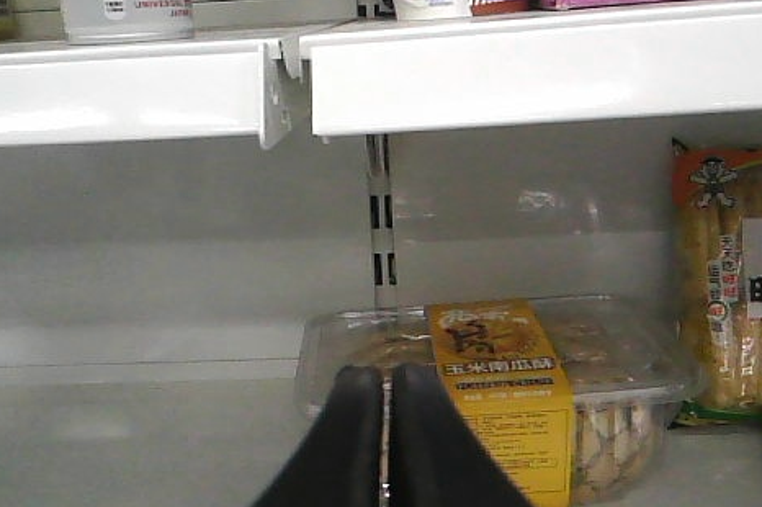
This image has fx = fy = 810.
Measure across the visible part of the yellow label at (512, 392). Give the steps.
Actual size ≈ 14.9 cm
Opposite edges: (465, 303), (570, 498)
Size in the image = √((570 - 465)² + (498 - 303)²) = 221 px
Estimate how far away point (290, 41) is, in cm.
27.8
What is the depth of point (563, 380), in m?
0.459
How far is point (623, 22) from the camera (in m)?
0.243
